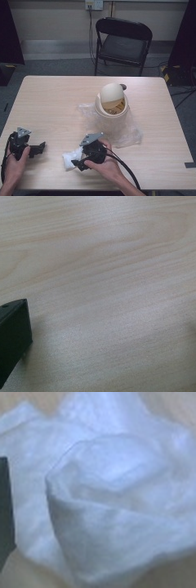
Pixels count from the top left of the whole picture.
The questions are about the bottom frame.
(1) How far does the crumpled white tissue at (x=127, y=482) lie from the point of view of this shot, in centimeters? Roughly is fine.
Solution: around 12cm
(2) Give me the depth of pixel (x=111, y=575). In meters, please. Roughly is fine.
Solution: around 0.12m
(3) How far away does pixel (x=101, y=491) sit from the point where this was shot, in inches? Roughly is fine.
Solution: around 4in
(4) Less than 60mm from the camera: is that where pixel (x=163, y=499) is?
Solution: no
